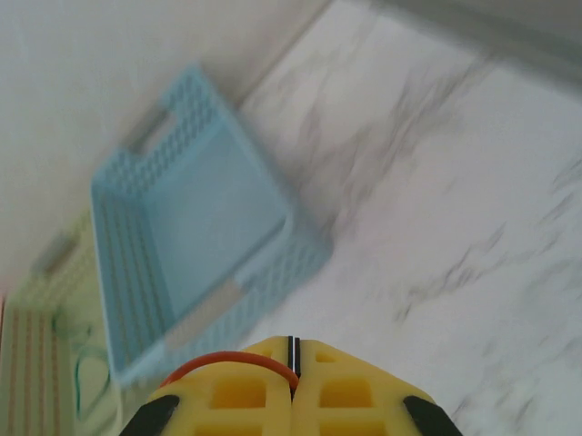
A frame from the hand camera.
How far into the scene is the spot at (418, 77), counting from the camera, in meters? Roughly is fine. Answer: 0.33 m
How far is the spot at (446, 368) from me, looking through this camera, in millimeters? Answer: 238 mm
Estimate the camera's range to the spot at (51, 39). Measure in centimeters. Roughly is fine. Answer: 36 cm
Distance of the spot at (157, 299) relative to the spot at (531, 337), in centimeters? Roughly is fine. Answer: 35 cm
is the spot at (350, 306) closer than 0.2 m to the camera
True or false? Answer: false
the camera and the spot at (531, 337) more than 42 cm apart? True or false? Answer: false
